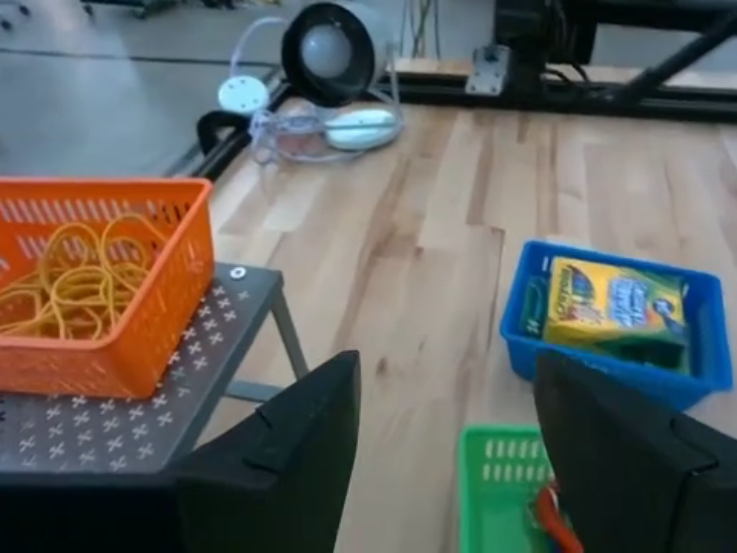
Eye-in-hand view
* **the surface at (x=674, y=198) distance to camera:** 0.535m.
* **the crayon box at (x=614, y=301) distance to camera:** 0.367m.
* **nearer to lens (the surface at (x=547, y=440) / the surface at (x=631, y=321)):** The surface at (x=547, y=440).
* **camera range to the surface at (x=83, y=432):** 0.230m.
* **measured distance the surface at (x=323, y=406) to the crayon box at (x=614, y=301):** 0.350m.
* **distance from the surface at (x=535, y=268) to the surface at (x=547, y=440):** 0.338m.
